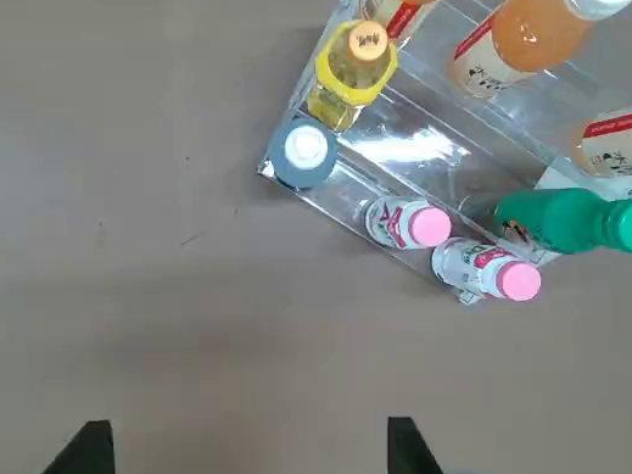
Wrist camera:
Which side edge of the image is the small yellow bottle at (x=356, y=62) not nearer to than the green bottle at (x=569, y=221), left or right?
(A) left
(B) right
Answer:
(B)
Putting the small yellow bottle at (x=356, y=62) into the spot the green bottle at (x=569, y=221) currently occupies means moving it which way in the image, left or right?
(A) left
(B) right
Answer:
(B)
